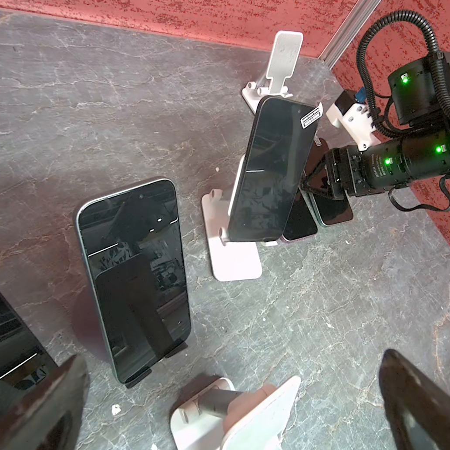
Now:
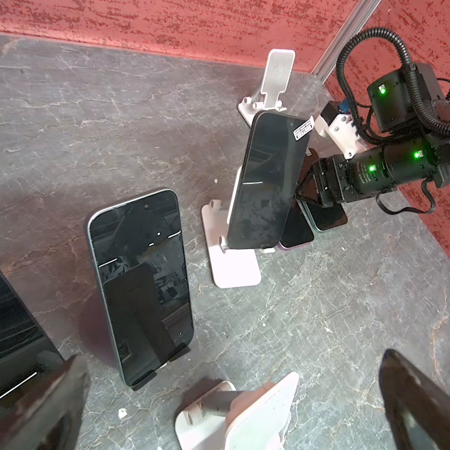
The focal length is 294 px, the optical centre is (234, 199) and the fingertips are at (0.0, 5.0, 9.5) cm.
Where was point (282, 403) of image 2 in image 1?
[283, 407]
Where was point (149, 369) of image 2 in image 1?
[144, 365]
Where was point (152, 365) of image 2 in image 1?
[148, 360]
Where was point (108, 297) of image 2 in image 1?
[100, 290]
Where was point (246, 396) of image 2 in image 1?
[245, 399]
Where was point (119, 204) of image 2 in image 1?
[115, 193]
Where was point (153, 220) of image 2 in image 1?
[152, 207]
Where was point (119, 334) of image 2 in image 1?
[113, 327]
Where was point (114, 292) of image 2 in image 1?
[111, 282]
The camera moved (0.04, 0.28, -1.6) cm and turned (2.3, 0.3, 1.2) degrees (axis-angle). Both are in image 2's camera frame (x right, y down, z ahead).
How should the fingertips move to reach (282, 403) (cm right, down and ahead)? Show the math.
Match in image 1: (283, 407)
Lens distortion: small
With the camera's turn undone = (283, 407) rotated by (-2.3, -0.3, -1.2) degrees = (287, 424)
Shift in y = 424 - 403 = 21 px
Pixels from centre = 424 - 199 = 225 px
Depth = (focal length * move down - pixels from centre * move ahead) / shift = (294 * 0.28 - 225 * (-1.6)) / 21 = (82.32 - (-360)) / 21 = 442.32 / 21 = 21.1 cm
Right of the camera: about 3.5 cm
Down from the camera: about 13.7 cm
From the fingertips = (right, down, depth) - fingertips = (3.5, 13.7, 21.1) - (0.0, 5.0, 9.5) = (3.5, 8.7, 11.6) cm
Would the fingertips close on that exact spot? no
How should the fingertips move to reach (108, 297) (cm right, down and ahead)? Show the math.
Match in image 1: (100, 290)
Lens distortion: small
With the camera's turn undone = (100, 290) rotated by (-2.3, -0.3, -1.2) degrees = (98, 306)
Shift in x = 98 - 108 = -10 px
Pixels from centre = 98 - 234 = -136 px
Depth = (focal length * move right - pixels from centre * move ahead) / shift = (294 * 0.04 - (-136) * (-1.6)) / (-10) = (11.76 - 217.6) / (-10) = -205.84 / (-10) = 20.6 cm
Right of the camera: about -8.8 cm
Down from the camera: about 6.5 cm
From the fingertips = (right, down, depth) - fingertips = (-8.8, 6.5, 20.6) - (0.0, 5.0, 9.5) = (-8.8, 1.5, 11.1) cm
Would the fingertips close on that exact spot? no
